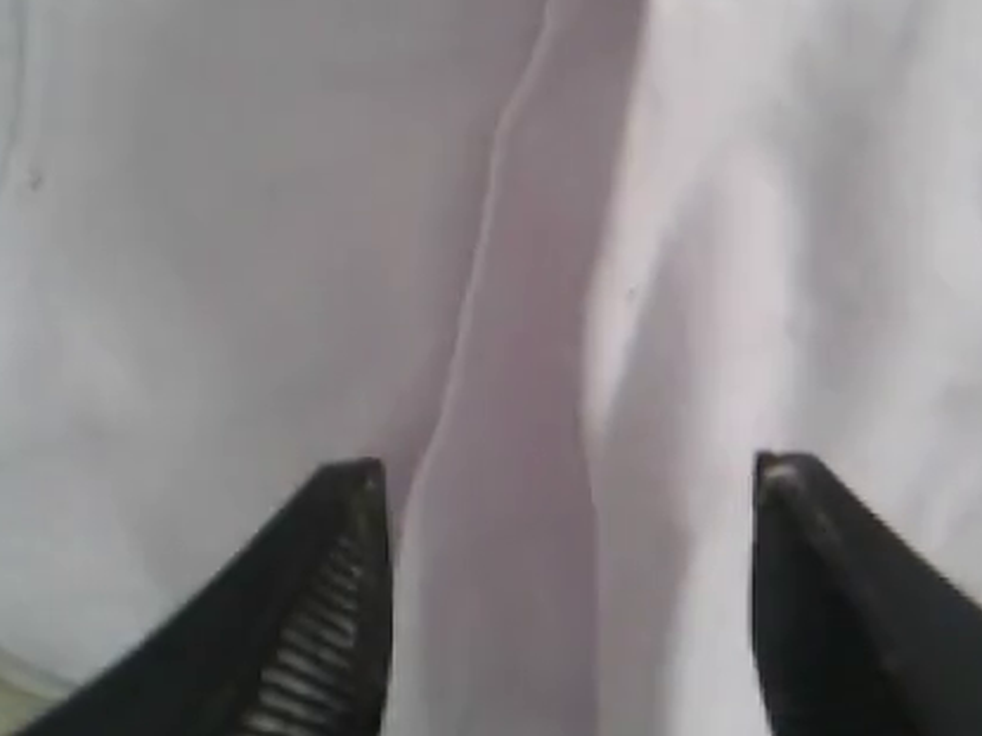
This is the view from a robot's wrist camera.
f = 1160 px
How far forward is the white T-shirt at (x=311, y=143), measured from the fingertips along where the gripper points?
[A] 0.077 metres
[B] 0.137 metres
A
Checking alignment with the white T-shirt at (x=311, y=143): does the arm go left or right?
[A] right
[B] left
B
